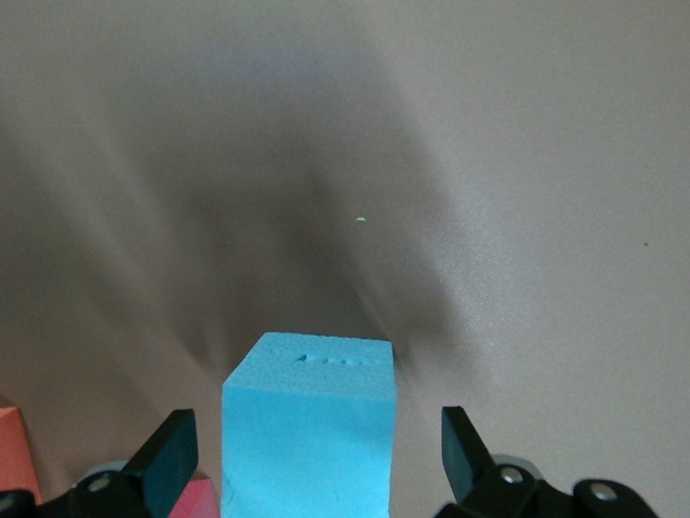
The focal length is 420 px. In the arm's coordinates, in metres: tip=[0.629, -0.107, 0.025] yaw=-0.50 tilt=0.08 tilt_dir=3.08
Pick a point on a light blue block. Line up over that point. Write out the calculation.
Light blue block: at (306, 426)
Where the gripper would land: (320, 412)
Offset right in the picture ≈ 0.001 m
Offset up in the picture ≈ 0.013 m, after correcting for the viewing angle (in raw pixels, the point is below the landing spot)
Picture right, in the arm's axes = (cos(yaw), sin(yaw)) = (cos(-0.50), sin(-0.50)) = (0.878, -0.479)
Picture up, in the arm's axes = (-sin(yaw), cos(yaw)) = (0.479, 0.878)
Move = offset right × picture right + offset up × picture up = 0.001 × (0.878, -0.479) + 0.013 × (0.479, 0.878) = (0.007, 0.011) m
Target = tip + move = (0.629, -0.107) + (0.007, 0.011) = (0.636, -0.096) m
Distance to move = √(0.007² + 0.011²) = 0.013 m
Lined up to begin with (within 0.02 m)? 0.013 < 0.02, so yes
